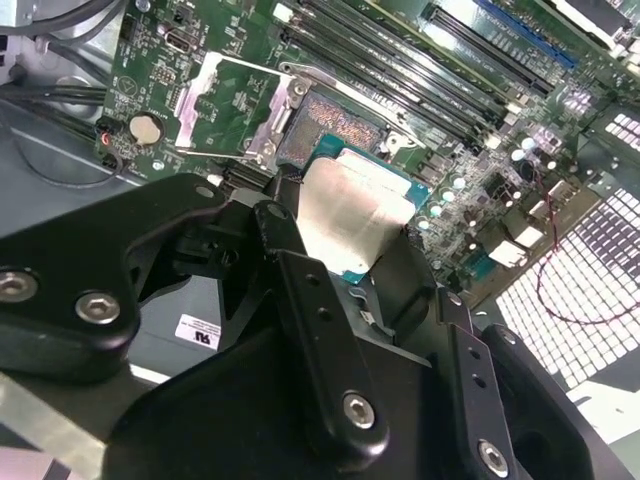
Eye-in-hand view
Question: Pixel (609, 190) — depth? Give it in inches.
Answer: 9.8 inches or so.

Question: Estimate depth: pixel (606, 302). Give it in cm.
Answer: 22.1 centimetres, roughly.

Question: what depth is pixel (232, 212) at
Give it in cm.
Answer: Somewhere near 11.1 centimetres.

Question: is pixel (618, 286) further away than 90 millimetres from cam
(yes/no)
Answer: yes

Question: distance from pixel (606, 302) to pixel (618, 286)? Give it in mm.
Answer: It comes to 11 millimetres.

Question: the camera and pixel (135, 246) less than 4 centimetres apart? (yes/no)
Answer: no

